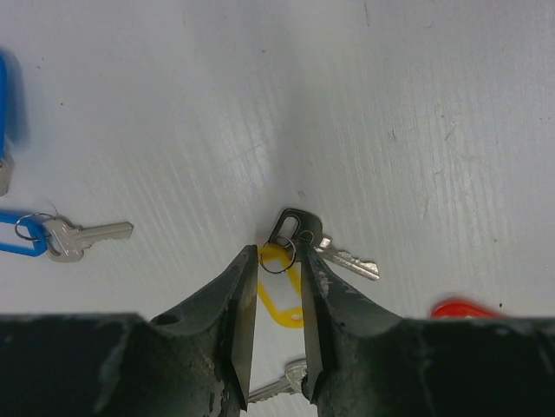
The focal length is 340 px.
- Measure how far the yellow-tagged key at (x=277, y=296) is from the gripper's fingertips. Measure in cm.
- approx 2.9 centimeters
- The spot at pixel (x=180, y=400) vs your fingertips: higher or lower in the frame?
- lower
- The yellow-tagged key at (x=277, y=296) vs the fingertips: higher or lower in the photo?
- lower
